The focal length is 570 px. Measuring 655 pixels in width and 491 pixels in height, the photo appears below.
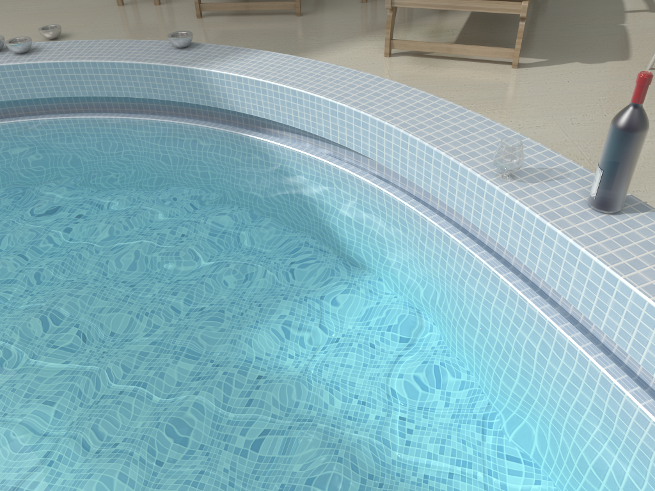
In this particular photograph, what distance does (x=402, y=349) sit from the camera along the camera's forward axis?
1817 millimetres

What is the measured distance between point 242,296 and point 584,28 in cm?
275

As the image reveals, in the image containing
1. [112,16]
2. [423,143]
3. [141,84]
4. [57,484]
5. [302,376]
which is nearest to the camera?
[57,484]

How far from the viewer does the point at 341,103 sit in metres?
2.52

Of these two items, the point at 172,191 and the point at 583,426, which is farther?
the point at 172,191

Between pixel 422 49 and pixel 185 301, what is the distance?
195cm

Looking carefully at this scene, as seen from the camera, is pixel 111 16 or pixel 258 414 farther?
pixel 111 16

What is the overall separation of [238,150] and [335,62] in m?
0.75

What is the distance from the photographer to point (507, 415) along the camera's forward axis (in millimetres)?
1608

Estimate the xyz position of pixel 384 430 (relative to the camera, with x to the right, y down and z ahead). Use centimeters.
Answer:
(16, 52, 159)

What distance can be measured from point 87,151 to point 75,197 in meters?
0.45

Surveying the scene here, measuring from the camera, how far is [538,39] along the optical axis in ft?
10.8

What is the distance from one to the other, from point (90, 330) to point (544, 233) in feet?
5.03

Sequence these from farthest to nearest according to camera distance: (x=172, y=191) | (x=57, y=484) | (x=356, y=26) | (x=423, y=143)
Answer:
(x=356, y=26)
(x=172, y=191)
(x=423, y=143)
(x=57, y=484)

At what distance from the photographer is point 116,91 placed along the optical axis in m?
3.17

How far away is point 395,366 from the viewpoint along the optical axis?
177 cm

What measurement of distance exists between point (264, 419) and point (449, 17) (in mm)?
3029

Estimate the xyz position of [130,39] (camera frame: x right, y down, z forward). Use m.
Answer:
(-1.25, -1.31, 3.60)

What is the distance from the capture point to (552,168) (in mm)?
2010

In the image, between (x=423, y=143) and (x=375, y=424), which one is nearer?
(x=375, y=424)

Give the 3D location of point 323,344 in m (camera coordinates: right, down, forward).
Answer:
(-0.01, 0.32, 1.85)

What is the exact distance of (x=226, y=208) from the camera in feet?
8.19

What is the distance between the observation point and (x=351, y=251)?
2.22 m
